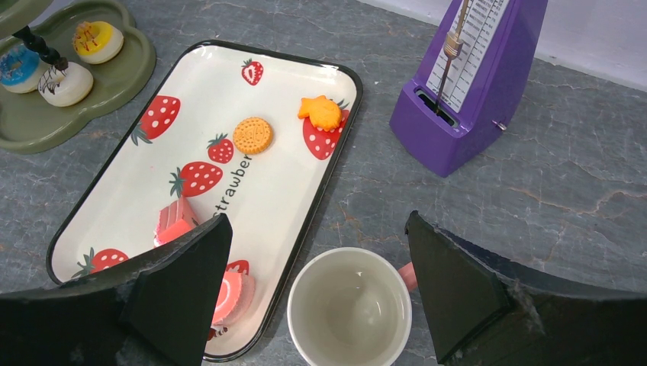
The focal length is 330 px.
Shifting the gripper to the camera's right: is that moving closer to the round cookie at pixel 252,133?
no
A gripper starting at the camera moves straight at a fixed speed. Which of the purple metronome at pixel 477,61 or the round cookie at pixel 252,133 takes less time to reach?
the purple metronome
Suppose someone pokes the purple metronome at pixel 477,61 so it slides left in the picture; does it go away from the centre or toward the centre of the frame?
toward the centre
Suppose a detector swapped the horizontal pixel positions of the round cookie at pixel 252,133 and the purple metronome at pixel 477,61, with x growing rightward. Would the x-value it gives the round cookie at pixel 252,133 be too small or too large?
too large
